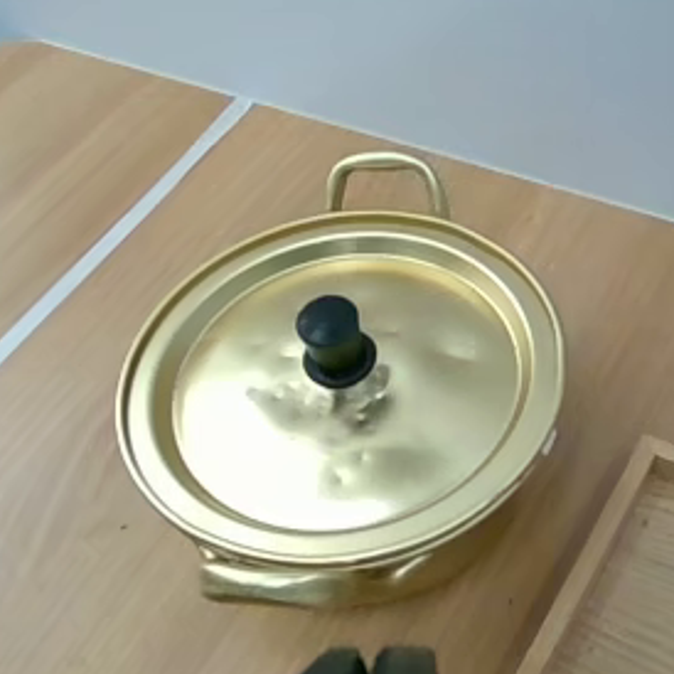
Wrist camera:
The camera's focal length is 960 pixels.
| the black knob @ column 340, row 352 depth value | 34 centimetres |
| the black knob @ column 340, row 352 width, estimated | 2 centimetres |
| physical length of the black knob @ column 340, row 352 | 3 centimetres |
